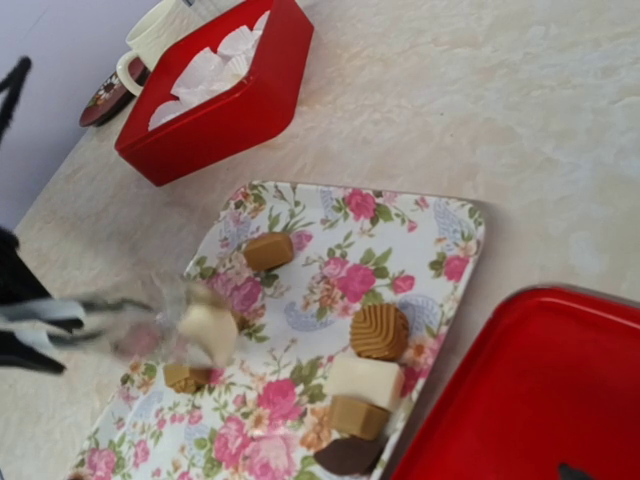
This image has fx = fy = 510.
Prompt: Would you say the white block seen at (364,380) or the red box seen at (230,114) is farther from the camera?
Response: The red box

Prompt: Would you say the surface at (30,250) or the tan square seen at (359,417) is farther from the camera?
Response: The surface at (30,250)

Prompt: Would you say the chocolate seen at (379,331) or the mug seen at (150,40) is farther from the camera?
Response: The mug

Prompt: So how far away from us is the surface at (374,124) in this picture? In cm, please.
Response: 37.0 centimetres

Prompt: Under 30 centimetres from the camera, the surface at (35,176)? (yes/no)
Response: No

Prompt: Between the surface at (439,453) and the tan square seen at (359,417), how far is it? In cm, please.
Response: 3.9 centimetres

